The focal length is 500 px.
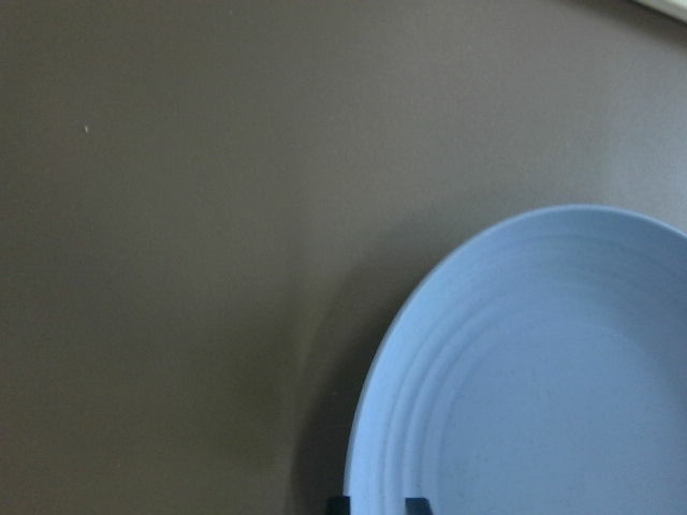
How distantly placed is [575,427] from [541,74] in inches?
7.57

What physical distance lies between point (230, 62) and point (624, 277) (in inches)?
8.75

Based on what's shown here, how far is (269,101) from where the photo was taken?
24.4 centimetres

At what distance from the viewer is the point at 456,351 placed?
227 millimetres

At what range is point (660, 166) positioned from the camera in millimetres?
298

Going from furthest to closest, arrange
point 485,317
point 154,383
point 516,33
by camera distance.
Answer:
1. point 516,33
2. point 485,317
3. point 154,383

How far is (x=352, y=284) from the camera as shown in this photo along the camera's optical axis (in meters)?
0.24

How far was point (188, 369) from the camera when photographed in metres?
0.22

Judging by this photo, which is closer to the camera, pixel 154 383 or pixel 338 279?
pixel 154 383

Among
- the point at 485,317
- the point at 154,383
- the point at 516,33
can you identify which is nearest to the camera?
the point at 154,383

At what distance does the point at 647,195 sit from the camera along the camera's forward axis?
0.961 ft

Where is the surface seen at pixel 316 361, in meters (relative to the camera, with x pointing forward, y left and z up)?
(0.234, 0.013, -0.047)

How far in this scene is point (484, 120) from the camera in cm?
27.3

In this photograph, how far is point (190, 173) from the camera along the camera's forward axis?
22.9 centimetres

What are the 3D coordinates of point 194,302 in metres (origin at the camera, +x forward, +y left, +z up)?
(0.221, 0.066, -0.018)

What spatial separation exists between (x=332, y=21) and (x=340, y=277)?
0.437 feet

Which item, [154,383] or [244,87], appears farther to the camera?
[244,87]

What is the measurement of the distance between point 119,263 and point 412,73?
175 millimetres

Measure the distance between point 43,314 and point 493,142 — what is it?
23.3cm

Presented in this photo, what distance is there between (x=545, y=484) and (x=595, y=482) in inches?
1.08

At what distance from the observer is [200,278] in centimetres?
22.3

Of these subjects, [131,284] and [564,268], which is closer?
[131,284]

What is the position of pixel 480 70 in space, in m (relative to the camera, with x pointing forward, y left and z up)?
(0.277, -0.075, 0.105)
